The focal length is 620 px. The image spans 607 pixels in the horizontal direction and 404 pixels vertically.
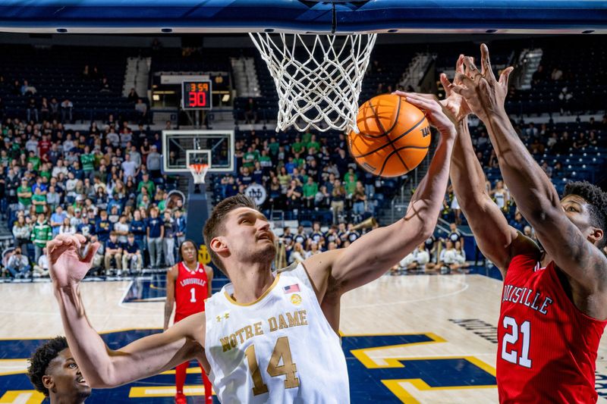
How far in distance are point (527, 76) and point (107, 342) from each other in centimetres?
2157

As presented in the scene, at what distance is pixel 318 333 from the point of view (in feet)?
7.63

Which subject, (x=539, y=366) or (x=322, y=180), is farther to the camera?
(x=322, y=180)

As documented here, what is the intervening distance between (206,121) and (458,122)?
19177 millimetres

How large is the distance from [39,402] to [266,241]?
4316 mm

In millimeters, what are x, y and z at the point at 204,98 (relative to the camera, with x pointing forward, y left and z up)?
(15680, 2509, 2634)

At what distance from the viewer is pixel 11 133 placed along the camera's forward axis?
1958 cm

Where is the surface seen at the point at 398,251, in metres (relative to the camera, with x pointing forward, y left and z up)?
(2.29, -0.35, -0.18)

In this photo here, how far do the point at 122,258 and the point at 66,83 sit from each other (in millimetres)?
12103

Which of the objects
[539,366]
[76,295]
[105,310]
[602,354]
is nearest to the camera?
[76,295]

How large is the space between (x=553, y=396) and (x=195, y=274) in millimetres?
4422

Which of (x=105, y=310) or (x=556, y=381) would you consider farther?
(x=105, y=310)

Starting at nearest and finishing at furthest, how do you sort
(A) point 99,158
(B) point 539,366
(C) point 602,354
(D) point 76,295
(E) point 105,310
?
(D) point 76,295 < (B) point 539,366 < (C) point 602,354 < (E) point 105,310 < (A) point 99,158

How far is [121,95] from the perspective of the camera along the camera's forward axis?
80.4 ft

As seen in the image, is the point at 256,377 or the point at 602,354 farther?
the point at 602,354

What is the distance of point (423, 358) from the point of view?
7258 mm

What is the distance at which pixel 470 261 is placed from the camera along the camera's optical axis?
17.3 m

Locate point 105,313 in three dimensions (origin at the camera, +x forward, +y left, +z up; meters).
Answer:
(10.26, 3.29, -1.85)

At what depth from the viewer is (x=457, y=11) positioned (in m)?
3.04

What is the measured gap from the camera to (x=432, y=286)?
13.2m

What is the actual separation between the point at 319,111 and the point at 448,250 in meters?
12.6

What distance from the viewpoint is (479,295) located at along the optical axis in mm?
11938

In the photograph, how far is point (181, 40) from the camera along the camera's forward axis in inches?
1043
